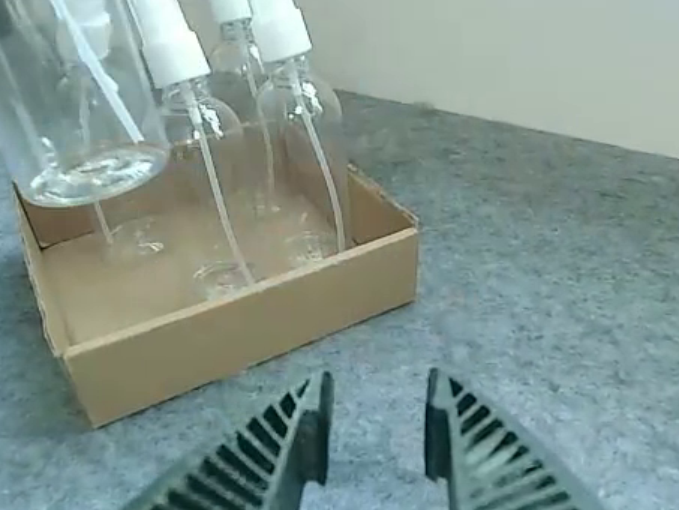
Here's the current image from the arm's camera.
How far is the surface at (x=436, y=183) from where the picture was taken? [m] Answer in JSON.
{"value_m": 0.409}
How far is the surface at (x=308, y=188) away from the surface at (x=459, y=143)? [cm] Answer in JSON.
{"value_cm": 16.2}
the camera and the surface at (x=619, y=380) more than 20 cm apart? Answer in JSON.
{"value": true}
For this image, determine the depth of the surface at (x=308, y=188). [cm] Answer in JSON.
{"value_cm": 32.7}
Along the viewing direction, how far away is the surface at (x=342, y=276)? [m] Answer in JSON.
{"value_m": 0.286}
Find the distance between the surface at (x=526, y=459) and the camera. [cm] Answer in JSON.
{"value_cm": 9.8}
